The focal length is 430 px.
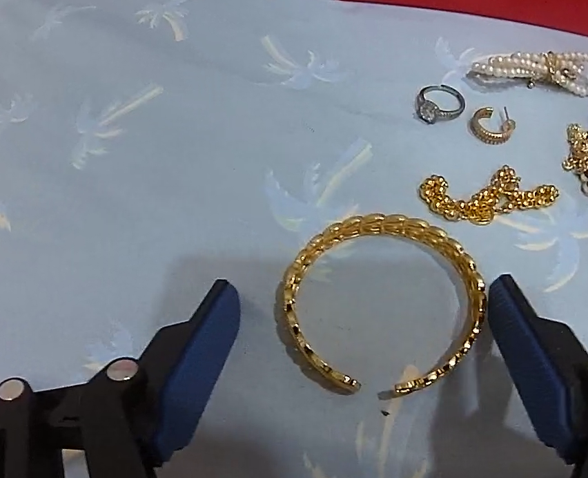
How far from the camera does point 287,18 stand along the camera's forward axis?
8.09 inches

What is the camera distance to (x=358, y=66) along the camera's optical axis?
0.590 ft

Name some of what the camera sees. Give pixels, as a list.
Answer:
- silver ring (439,103)
- gold hoop earring (489,123)
- gold cuff bangle (384,309)
- gold chain (488,198)

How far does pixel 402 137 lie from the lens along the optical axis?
6.17 inches

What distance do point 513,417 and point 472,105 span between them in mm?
127

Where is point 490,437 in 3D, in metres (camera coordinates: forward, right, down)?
(0.102, 0.052, 0.059)

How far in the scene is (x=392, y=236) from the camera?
137mm

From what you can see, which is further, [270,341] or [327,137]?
[327,137]

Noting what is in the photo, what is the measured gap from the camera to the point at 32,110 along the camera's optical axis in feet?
0.61

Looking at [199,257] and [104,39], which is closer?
[199,257]

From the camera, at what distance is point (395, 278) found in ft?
0.42

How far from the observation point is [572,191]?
137 millimetres

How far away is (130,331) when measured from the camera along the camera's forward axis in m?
0.13

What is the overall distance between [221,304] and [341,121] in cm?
9.1

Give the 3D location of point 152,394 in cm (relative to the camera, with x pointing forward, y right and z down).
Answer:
(7.7, -2.8, 3.1)

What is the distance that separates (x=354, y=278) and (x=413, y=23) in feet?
0.48

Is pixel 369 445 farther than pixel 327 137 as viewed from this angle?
No

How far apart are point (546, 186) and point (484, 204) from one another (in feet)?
0.09
